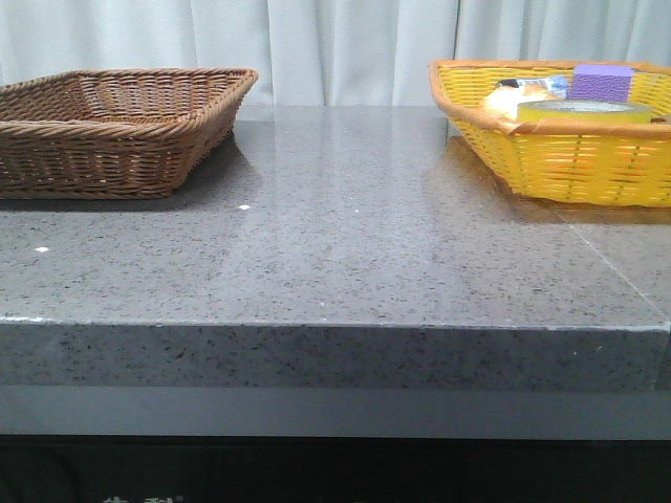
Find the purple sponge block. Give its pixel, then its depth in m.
(586, 82), 0.592 m
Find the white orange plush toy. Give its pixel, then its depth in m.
(502, 101), 0.583 m
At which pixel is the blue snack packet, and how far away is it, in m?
(556, 86), 0.634 m
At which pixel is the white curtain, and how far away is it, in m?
(300, 52), 0.799 m
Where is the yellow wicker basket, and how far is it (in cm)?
(615, 161), 34.4 cm
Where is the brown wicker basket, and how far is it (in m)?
(77, 133), 0.352 m
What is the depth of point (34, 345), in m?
0.258
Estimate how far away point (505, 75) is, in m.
0.674
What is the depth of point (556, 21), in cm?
77.7
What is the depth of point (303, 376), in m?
0.263
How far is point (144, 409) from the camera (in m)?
0.297
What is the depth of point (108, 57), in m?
0.831
